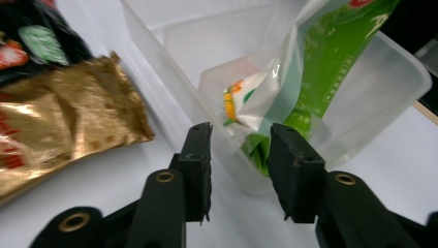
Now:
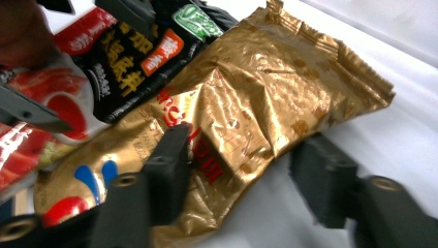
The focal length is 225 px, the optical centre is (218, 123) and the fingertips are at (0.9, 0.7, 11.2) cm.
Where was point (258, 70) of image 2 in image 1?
[81, 104]
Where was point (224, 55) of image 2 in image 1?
[60, 85]
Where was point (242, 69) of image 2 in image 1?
[69, 100]
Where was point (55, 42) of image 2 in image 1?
out of view
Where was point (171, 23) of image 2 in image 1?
[17, 36]
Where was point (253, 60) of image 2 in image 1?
[80, 96]
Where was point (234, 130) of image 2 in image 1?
[46, 139]
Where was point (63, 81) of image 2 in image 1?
out of view
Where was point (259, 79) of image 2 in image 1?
[80, 109]
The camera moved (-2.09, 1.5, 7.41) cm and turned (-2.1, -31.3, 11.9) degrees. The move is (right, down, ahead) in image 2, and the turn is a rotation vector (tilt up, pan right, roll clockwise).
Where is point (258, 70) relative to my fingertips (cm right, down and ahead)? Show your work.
In image 1: (81, 104)
Lens distortion: small
Corrected for the turn = (81, 104) rotated by (2.1, 31.3, -11.9) degrees = (215, 112)
Shift in x = 215 − 258 = -43 px
Pixels from centre = 215 − 218 = -3 px
Depth = (focal length × move right − pixels from centre × move ahead) ÷ shift = (225 × (-2.09) − (-3) × 7.41) ÷ (-43) = (-470.25 − (-22.23)) ÷ (-43) = -448.02 ÷ (-43) = 10.4 cm
Right of the camera = (x − centre x) × depth ÷ focal length = (258 − 218) × 10.4 ÷ 225 = 1.8 cm
Down from the camera = (y − centre y) × depth ÷ focal length = (70 − 123) × 10.4 ÷ 225 = -2.4 cm
Offset = (right, down, depth) − fingertips = (1.8, -2.4, 10.4) − (0.9, 0.7, 11.2) = (0.9, -3.1, -0.8) cm
Would closing now pinch that exact spot? no
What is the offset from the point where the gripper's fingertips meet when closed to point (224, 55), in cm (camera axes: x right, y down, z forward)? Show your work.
In image 1: (60, 85)
Lens distortion: small
Corrected for the turn = (60, 85) rotated by (2.1, 31.3, -11.9) degrees = (198, 100)
Shift in y = 100 − 55 = 45 px
Pixels from centre = 100 − 123 = -23 px
Depth = (focal length × move down − pixels from centre × move ahead) ÷ shift = (225 × 1.5 − (-23) × 7.41) ÷ 45 = (337.5 − (-170.43)) ÷ 45 = 507.93 ÷ 45 = 11.3 cm
Right of the camera = (x − centre x) × depth ÷ focal length = (224 − 218) × 11.3 ÷ 225 = 0.3 cm
Down from the camera = (y − centre y) × depth ÷ focal length = (55 − 123) × 11.3 ÷ 225 = -3.4 cm
Offset = (right, down, depth) − fingertips = (0.3, -3.4, 11.3) − (0.9, 0.7, 11.2) = (-0.6, -4.1, 0.1) cm
Would closing now pinch that exact spot? no
